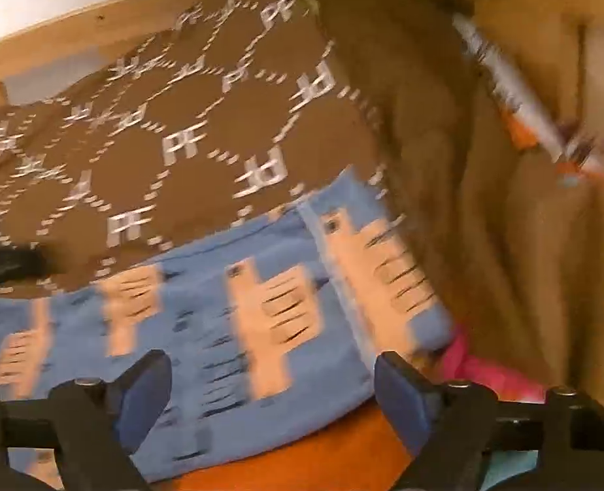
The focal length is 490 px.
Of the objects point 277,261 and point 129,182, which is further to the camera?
point 129,182

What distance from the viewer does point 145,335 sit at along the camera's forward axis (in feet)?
0.855

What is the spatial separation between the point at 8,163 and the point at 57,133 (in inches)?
2.60

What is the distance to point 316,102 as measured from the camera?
0.311m

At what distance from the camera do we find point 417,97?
11.90 inches

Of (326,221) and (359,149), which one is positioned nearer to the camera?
(326,221)

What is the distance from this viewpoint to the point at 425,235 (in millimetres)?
245

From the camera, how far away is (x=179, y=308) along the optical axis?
267 mm

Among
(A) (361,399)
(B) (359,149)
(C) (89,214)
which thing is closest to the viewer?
(A) (361,399)

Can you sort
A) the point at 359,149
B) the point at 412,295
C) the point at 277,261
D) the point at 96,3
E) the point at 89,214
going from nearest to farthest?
the point at 412,295
the point at 277,261
the point at 359,149
the point at 89,214
the point at 96,3

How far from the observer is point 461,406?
0.083 metres

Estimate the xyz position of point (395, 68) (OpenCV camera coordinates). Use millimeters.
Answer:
(64, -120, 315)

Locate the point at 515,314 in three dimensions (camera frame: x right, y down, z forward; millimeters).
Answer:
(68, 22, 145)

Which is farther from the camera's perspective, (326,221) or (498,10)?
(498,10)

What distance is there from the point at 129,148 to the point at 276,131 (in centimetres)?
12.4

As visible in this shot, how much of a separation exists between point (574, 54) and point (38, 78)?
58.0cm

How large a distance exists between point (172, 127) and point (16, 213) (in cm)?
15.5

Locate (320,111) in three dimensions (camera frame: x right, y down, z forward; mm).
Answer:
(13, -86, 307)

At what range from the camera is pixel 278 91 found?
32.8 centimetres

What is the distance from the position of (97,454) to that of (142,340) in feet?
0.667

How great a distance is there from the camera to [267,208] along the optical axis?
0.292m

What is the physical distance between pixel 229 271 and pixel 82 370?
104 millimetres

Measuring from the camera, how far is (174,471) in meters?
0.171
